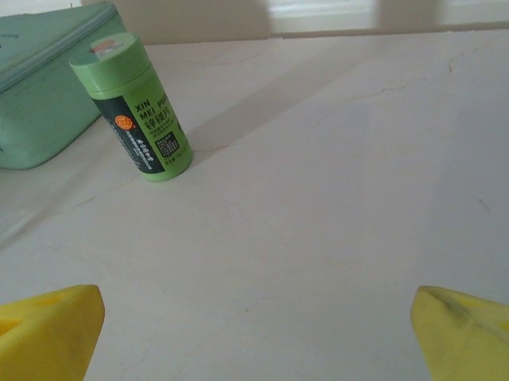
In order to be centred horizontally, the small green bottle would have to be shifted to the right.
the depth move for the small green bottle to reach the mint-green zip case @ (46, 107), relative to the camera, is farther
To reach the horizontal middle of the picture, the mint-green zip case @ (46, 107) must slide right.
